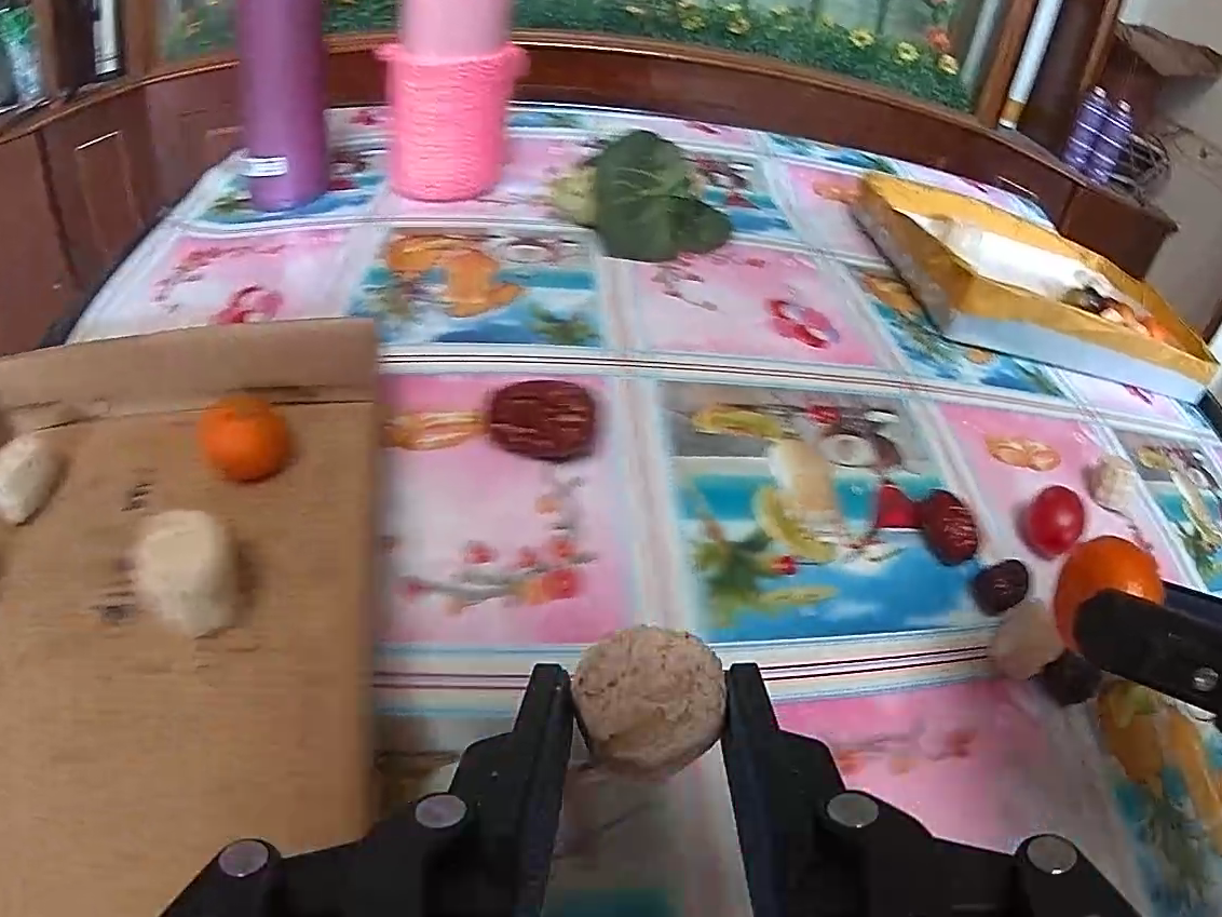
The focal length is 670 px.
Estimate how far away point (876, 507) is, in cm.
25.7
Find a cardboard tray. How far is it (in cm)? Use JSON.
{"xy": [111, 647], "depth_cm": 15.6}
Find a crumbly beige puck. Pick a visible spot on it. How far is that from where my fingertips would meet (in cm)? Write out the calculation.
Where the fingertips would meet: at (645, 682), depth ≈ 13.1 cm
Crumbly beige puck: at (648, 696), depth ≈ 10.9 cm
Forward = object depth - fingertip depth = 10.9 - 13.1 = -2.2 cm
Right of the fingertips ≈ 0.1 cm
Down from the fingertips ≈ -0.3 cm
Total distance = √(forward² + right² + down²) = √((-2.2)² + 0.1² + (-0.3)²) = 2.2 cm
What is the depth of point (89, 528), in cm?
18.0
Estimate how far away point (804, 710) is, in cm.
19.3
